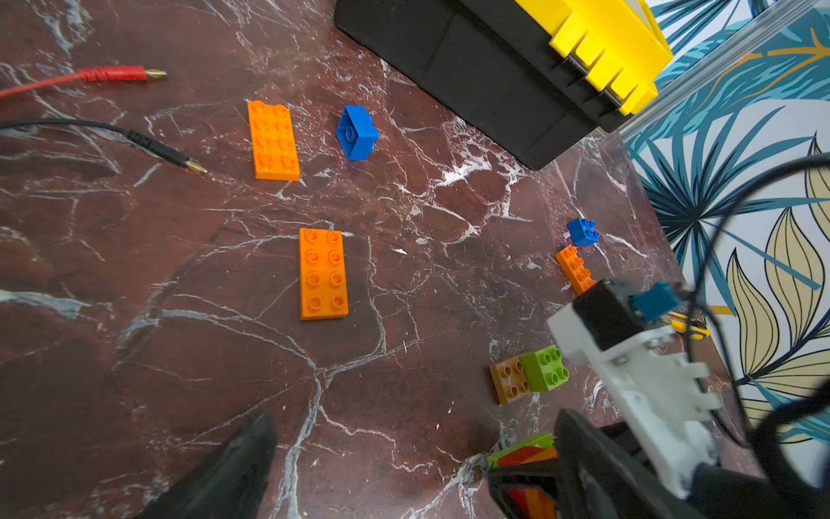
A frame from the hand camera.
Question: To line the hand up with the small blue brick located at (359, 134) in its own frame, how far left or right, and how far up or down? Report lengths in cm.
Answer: Left by 4.7 centimeters; up by 6.4 centimeters.

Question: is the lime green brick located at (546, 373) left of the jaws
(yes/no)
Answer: No.

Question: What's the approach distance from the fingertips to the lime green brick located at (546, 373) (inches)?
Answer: 4.9 inches.

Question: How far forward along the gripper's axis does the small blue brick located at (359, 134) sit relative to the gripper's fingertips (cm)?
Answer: 20.9 centimeters.

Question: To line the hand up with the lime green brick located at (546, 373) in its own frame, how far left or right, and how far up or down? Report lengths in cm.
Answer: Right by 11.8 centimeters; down by 11.4 centimeters.

